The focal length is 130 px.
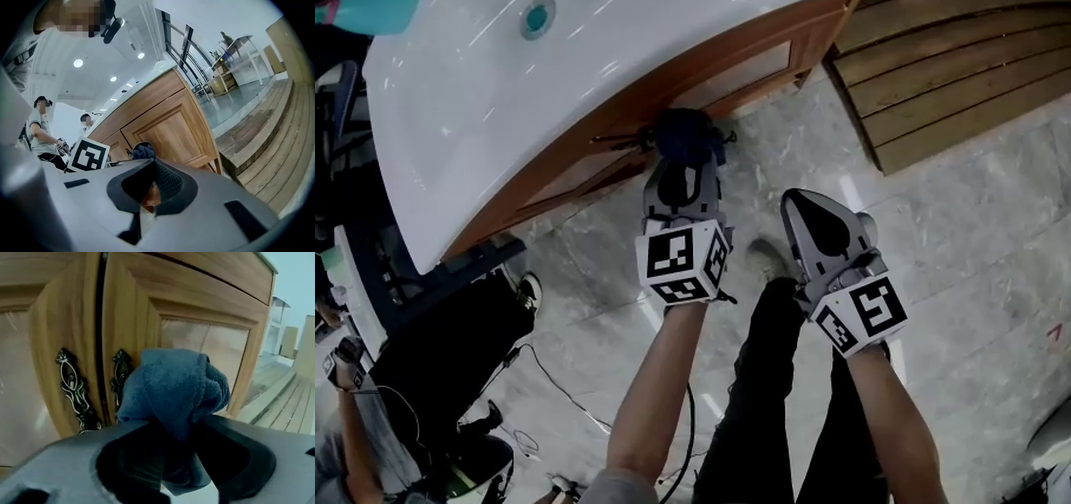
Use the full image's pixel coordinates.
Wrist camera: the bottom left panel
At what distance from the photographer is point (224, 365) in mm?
185

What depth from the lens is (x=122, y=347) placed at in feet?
0.339

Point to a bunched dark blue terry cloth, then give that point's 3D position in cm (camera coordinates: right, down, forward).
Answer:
(175, 382), at (1.1, 0.3, 8.4)

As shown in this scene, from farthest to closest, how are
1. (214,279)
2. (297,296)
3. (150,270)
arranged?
(297,296) → (214,279) → (150,270)

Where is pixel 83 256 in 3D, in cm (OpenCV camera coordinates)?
(-5.4, -7.5, 5.9)

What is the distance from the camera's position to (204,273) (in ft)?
0.315

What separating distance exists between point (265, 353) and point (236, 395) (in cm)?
179.4

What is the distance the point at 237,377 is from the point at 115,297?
9.35 inches

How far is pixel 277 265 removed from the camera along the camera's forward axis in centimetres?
11.4

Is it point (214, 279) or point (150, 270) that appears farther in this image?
point (214, 279)

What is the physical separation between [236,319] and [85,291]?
0.178 metres

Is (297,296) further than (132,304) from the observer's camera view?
Yes

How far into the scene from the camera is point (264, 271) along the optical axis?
121 millimetres

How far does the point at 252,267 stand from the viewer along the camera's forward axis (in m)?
0.109

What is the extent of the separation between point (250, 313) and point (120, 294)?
0.184m

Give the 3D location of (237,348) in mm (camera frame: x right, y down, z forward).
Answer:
(129, -45, 182)

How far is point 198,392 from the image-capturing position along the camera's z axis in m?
0.082

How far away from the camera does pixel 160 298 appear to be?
94mm
